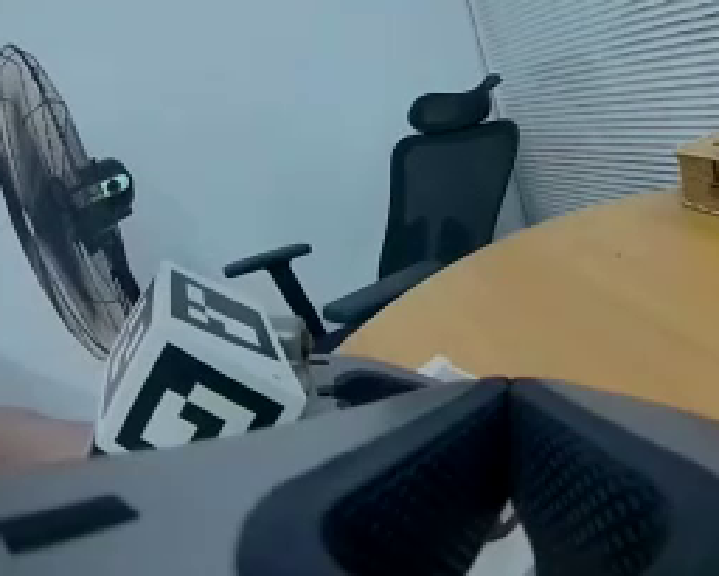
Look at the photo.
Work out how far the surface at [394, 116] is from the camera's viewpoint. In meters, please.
1.357 meters, roughly.

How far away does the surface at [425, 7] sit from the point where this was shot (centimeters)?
Around 123.2 centimeters.

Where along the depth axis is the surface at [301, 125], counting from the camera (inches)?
Close to 53.1 inches.

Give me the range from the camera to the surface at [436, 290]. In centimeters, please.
Somewhere near 63.8 centimeters.

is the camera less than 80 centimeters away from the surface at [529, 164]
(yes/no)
No

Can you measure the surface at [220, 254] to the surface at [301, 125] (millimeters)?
~493 millimeters

